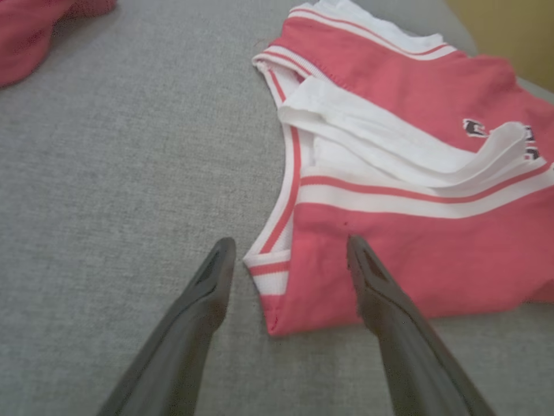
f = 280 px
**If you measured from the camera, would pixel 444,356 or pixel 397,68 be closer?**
pixel 444,356

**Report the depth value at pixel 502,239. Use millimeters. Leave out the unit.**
139

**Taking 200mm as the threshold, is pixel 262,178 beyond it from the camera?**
no

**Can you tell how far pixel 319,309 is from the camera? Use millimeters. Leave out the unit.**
104

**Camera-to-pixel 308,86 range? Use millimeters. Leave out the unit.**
164

